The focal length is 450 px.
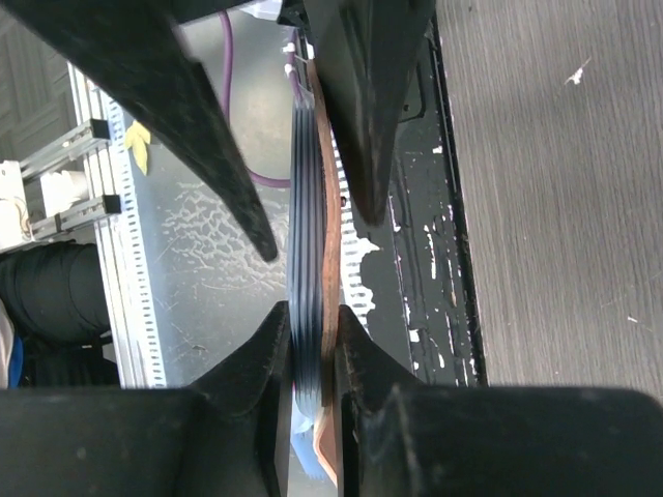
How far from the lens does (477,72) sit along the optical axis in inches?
15.11

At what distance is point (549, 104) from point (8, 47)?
3.08 metres

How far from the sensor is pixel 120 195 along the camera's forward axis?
67.4 centimetres

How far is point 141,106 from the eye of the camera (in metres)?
0.09

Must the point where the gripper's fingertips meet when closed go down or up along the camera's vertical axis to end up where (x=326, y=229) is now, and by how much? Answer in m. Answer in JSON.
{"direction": "up", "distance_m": 0.025}

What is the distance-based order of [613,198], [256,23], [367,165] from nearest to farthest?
[367,165] < [613,198] < [256,23]

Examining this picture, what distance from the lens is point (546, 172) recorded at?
0.36 metres

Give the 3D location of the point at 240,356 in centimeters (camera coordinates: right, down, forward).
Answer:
(-1.9, 2.3, 9.2)

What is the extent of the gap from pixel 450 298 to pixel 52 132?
254.1 cm

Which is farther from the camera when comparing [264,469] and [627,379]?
[627,379]

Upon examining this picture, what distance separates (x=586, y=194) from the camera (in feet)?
1.15

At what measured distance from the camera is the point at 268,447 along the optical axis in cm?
6.8

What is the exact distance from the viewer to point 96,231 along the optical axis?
718 millimetres

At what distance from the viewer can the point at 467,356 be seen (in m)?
0.41

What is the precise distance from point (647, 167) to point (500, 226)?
11.0 centimetres

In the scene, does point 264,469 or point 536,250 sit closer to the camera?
point 264,469

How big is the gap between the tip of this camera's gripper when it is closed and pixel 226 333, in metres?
0.46

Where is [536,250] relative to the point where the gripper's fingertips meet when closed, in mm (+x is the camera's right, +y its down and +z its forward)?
(176, -19, 224)

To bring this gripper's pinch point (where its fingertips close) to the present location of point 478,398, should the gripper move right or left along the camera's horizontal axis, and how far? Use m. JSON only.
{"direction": "right", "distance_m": 0.018}

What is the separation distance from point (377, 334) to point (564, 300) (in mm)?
175

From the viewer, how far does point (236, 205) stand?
11.9 cm

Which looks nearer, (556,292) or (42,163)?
(556,292)

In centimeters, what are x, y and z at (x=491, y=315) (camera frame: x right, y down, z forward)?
(14.1, 5.9, 39.8)

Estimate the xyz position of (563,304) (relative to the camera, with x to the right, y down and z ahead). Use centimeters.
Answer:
(18.8, 4.6, 36.5)

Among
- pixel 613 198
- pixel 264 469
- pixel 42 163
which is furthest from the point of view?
pixel 42 163

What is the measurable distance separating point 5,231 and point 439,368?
0.79 meters
